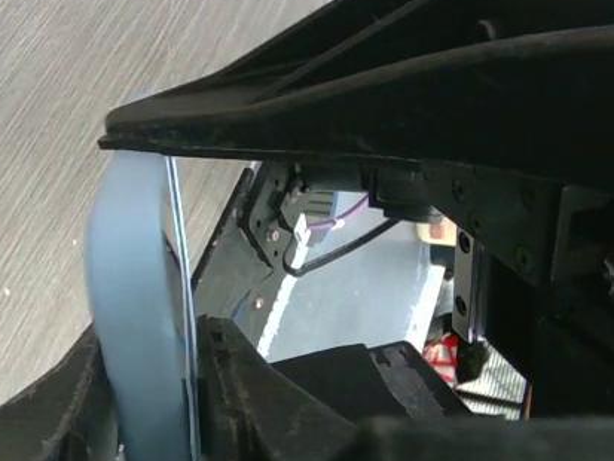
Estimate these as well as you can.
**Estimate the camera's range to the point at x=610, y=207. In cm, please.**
approx. 13.5 cm

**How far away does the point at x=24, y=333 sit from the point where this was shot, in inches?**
approx. 11.8 in

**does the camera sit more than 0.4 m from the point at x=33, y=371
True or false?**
false

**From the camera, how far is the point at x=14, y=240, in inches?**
approx. 11.4 in

